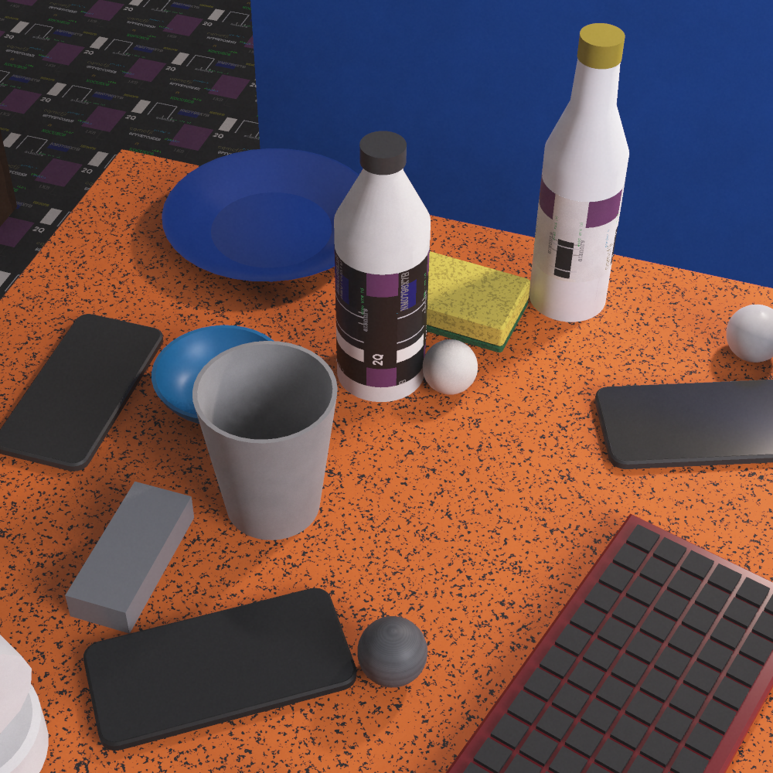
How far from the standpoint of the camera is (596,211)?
39.54 inches

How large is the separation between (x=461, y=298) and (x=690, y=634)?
32.3 cm

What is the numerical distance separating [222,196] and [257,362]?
1.005 ft

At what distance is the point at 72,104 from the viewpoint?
2.491 m

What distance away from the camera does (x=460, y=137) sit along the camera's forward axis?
150.2cm

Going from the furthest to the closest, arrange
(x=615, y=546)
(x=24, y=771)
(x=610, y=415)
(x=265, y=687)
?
(x=610, y=415) → (x=615, y=546) → (x=265, y=687) → (x=24, y=771)

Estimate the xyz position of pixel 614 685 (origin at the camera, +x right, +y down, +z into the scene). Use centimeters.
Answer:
(13.4, 17.6, 82.7)

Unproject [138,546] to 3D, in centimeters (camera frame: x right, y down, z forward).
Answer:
(-15.7, 10.1, 89.2)

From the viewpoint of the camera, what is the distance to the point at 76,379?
1016 mm

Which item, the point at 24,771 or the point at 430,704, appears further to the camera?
the point at 430,704

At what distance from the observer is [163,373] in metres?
1.006

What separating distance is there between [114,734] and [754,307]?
545mm

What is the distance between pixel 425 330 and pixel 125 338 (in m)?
0.227

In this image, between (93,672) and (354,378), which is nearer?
(93,672)

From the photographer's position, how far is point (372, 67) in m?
1.477

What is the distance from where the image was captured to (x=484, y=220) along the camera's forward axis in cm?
156.8

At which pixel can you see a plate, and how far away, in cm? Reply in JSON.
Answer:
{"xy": [259, 214], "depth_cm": 116.2}

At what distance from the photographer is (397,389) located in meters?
1.010
